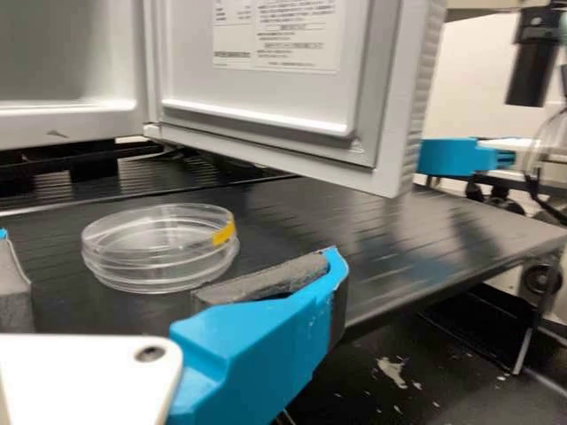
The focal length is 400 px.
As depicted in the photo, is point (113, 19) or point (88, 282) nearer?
point (88, 282)

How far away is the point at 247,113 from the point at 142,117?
185 mm

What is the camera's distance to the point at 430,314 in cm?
47.3

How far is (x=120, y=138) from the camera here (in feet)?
1.686

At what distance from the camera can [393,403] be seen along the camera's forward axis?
35.2cm

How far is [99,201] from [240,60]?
0.181 m

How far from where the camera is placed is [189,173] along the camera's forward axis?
18.68 inches

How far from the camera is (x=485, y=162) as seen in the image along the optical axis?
338mm

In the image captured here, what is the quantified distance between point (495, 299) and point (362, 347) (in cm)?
14.4

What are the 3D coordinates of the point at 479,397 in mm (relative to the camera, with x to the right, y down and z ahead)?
(181, 171, 364)

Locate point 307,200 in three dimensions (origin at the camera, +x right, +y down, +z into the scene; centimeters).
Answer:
(2.7, -0.9, 39.5)

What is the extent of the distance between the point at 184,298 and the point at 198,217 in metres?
0.085

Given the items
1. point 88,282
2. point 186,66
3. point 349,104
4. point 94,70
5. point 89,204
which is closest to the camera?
point 88,282

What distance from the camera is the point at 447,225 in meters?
0.355

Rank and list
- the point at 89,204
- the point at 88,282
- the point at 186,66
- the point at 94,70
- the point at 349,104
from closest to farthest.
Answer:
the point at 88,282, the point at 349,104, the point at 89,204, the point at 186,66, the point at 94,70

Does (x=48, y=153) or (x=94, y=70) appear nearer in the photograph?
(x=48, y=153)

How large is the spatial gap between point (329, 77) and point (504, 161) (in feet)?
0.553

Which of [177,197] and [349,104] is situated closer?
[349,104]

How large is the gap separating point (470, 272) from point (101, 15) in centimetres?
46.6

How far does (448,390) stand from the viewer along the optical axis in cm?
37.0

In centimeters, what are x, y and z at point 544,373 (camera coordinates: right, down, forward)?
(25.7, 15.9, 38.8)

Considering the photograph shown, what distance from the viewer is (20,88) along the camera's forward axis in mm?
565

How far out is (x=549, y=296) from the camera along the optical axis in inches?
15.34
